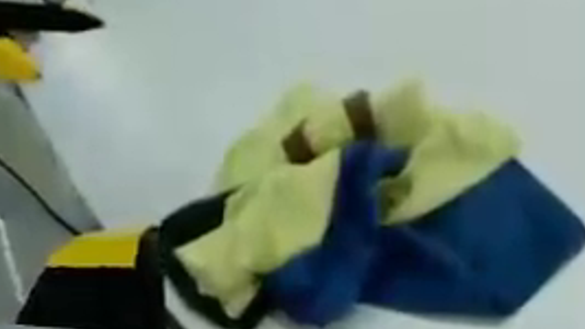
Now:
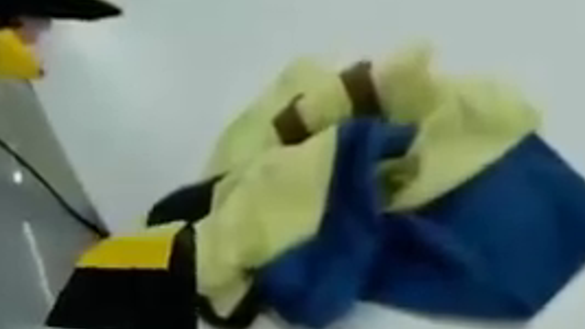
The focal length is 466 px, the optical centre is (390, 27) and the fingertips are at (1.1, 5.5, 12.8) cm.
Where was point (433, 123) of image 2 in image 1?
[425, 147]
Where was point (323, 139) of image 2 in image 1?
[327, 159]
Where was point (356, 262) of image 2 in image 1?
[355, 268]
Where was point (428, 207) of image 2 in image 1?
[420, 220]
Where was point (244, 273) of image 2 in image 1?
[253, 277]
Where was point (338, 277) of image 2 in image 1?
[340, 281]
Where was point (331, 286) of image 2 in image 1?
[335, 289]
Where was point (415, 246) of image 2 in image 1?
[408, 254]
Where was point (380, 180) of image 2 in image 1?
[377, 196]
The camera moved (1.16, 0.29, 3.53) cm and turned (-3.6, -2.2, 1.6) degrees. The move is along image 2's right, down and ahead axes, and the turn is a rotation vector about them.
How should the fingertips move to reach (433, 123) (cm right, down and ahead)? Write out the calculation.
Match in image 1: (425, 147)
Lens distortion: small
Without the rotation = (425, 147) rotated by (3.6, 2.2, -1.6) degrees = (445, 115)
Shift in x = 445 - 433 = 12 px
Pixels from centre = 445 - 390 = 55 px
Depth = (focal length * move right - pixels from centre * move ahead) / shift = (466 * 1.16 - 55 * 3.53) / 12 = (540.56 - 194.15) / 12 = 346.41 / 12 = 28.9 cm
Right of the camera: about 2.7 cm
Down from the camera: about 6.1 cm
Offset = (right, down, depth) - fingertips = (2.7, 6.1, 28.9) - (1.1, 5.5, 12.8) = (1.6, 0.6, 16.1) cm
Would the fingertips close on that exact spot? no
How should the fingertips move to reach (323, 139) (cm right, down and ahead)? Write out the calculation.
Match in image 1: (327, 159)
Lens distortion: small
Without the rotation = (327, 159) rotated by (3.6, 2.2, -1.6) degrees = (349, 129)
Shift in x = 349 - 323 = 26 px
Pixels from centre = 349 - 390 = -41 px
Depth = (focal length * move right - pixels from centre * move ahead) / shift = (466 * 1.16 - (-41) * 3.53) / 26 = (540.56 - (-144.73)) / 26 = 685.29 / 26 = 26.4 cm
Right of the camera: about -3.9 cm
Down from the camera: about 6.5 cm
Offset = (right, down, depth) - fingertips = (-3.9, 6.5, 26.4) - (1.1, 5.5, 12.8) = (-5.0, 1.0, 13.6) cm
Would the fingertips close on that exact spot? no
